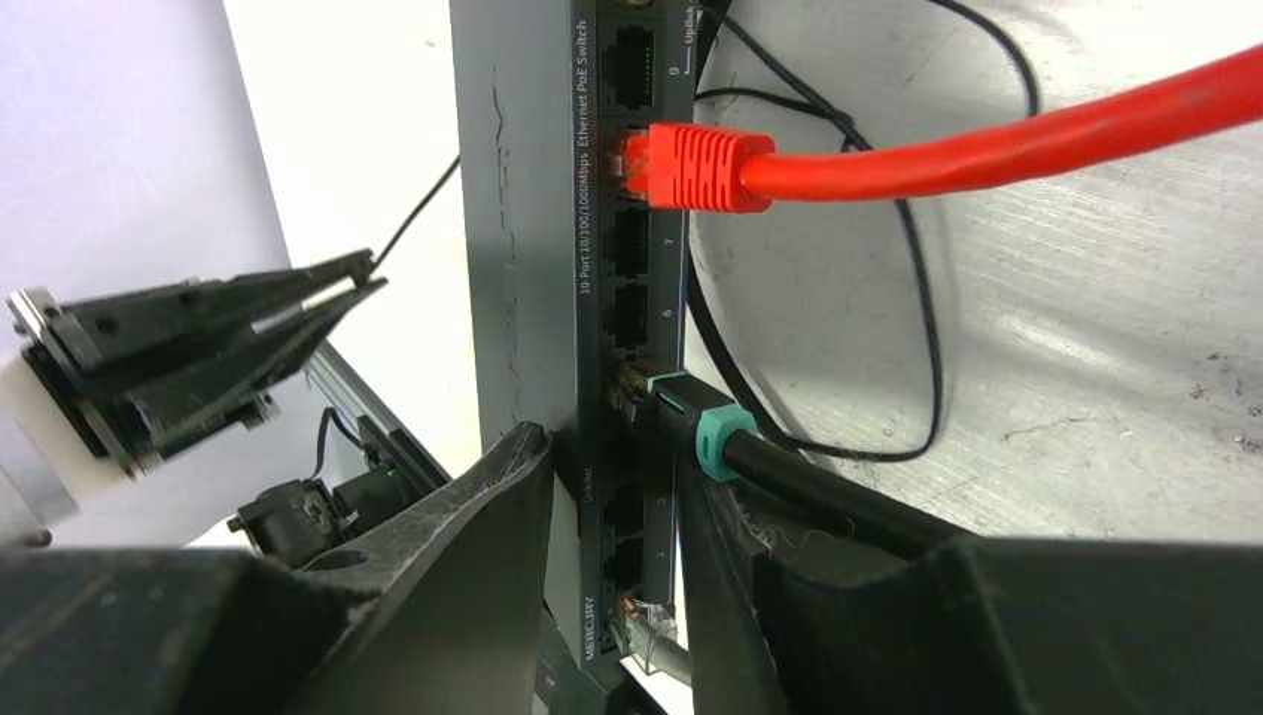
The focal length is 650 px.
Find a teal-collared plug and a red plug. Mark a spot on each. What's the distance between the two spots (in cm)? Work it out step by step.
Teal-collared plug: at (700, 435), depth ≈ 10.7 cm
Red plug: at (693, 163), depth ≈ 9.6 cm
Difference across the image ≈ 4.2 cm
Depth difference = 10.7 - 9.6 = 1.1 cm
Distance = sqrt(difference across the image^2 + depth difference^2) = sqrt(4.2^2 + 1.1^2) = 4.3 cm
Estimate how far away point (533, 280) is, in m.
0.135
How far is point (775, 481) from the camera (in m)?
0.095
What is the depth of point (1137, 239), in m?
0.141
